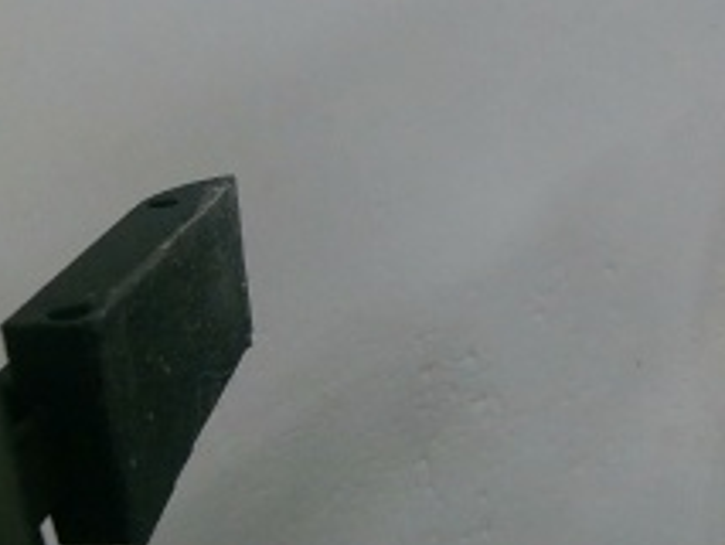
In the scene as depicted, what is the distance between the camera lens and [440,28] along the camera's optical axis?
7.34 inches

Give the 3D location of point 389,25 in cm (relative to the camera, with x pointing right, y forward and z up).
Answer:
(0.7, 18.7, 6.3)

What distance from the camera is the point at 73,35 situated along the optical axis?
187mm

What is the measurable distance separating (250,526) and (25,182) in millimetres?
90

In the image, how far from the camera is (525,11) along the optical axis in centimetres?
18.8

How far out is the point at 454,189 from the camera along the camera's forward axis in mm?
167

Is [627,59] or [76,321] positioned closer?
[76,321]

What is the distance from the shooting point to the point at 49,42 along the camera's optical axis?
0.187 metres

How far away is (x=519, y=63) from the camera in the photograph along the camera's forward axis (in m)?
0.181

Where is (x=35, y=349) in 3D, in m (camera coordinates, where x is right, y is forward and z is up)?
(-0.030, 0.075, -0.007)

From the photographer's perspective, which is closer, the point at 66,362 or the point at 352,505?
the point at 66,362

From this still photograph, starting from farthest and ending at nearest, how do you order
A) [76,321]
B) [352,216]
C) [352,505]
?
[352,216] > [352,505] > [76,321]

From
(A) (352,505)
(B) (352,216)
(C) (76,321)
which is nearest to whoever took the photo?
(C) (76,321)

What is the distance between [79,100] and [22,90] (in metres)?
0.014

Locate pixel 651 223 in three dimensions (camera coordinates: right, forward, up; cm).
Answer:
(6.7, 16.2, 1.1)

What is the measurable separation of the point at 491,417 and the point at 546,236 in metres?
0.043

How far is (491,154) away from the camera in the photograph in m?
0.170

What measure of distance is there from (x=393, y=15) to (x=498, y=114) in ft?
0.130

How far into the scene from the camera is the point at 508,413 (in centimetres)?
14.6

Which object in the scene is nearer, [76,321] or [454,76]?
[76,321]

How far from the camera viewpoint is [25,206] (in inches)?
6.62

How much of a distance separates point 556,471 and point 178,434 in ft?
0.264

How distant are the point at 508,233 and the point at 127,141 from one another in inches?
3.49
